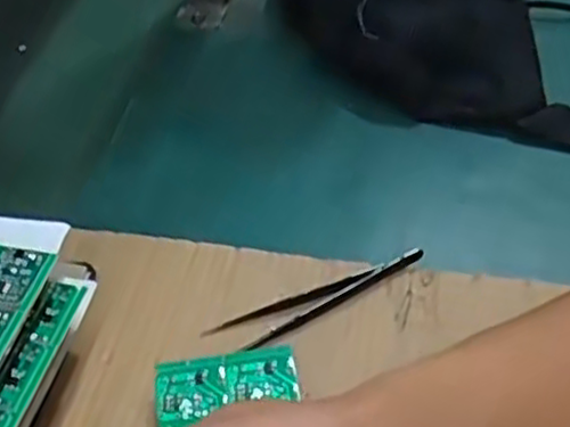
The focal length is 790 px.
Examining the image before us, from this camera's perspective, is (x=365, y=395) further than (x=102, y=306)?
No

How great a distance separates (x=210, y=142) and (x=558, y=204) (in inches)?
8.96

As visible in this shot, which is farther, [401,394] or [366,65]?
[366,65]

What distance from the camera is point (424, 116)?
1.723 ft

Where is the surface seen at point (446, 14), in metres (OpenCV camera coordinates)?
(0.108, -0.134, 0.524)

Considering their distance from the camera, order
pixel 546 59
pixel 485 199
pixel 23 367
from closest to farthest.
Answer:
1. pixel 23 367
2. pixel 485 199
3. pixel 546 59

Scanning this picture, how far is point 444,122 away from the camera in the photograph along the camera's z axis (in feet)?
1.712

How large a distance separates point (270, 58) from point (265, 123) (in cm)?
6.2

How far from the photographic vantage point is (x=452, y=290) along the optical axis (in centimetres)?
43.6

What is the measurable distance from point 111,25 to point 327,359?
43.5 cm

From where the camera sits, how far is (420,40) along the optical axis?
0.520 metres

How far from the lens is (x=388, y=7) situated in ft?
1.759

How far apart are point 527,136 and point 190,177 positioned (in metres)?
0.221

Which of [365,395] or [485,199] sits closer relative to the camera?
[365,395]

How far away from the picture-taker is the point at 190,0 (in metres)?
0.631

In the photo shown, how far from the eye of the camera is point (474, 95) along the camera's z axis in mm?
514

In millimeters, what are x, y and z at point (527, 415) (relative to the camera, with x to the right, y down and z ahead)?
(94, 78, 314)

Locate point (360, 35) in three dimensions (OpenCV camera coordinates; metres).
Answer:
(0.053, -0.123, 0.542)

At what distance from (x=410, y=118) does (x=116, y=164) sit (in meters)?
0.200

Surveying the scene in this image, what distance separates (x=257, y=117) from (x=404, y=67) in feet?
0.346

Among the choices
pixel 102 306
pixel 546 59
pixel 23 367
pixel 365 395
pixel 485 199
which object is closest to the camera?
pixel 365 395

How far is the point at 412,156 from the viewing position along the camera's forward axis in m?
0.514

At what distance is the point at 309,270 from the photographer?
0.450 meters
